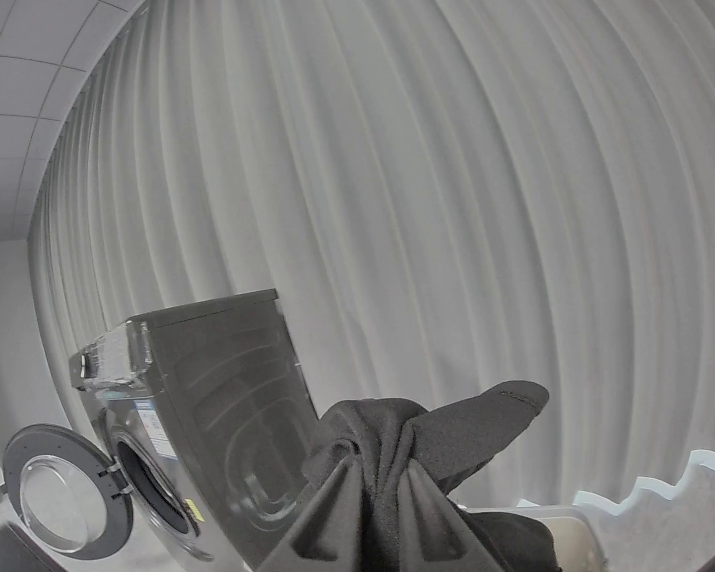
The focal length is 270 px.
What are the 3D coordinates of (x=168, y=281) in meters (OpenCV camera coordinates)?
(-0.759, -0.034, 0.964)

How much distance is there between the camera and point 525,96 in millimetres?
452

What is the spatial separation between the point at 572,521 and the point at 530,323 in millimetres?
402

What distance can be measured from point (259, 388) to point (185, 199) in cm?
77.4

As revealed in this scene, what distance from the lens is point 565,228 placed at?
470 millimetres

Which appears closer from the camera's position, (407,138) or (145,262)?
(407,138)

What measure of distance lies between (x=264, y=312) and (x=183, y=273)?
0.581 metres

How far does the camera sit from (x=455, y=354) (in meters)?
0.584

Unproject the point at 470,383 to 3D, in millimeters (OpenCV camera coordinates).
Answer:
(259, 222, 563)

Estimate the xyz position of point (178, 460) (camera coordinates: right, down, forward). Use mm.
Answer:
(-304, 279, 344)

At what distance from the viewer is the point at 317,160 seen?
2.044ft

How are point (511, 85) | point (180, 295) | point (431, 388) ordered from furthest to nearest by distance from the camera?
point (180, 295) > point (431, 388) > point (511, 85)

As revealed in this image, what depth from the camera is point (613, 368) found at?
0.439 meters

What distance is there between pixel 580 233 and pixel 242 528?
0.906m

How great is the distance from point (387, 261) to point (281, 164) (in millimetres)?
411

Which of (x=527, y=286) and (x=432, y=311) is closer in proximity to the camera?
(x=527, y=286)

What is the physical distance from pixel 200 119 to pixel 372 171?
69.1 centimetres

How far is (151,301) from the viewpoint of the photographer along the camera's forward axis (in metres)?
1.034

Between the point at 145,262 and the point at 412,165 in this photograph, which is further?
the point at 145,262

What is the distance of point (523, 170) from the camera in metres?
0.469

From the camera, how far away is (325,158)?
0.623 metres

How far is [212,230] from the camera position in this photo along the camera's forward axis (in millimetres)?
934

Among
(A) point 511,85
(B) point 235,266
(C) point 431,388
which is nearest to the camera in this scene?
(A) point 511,85
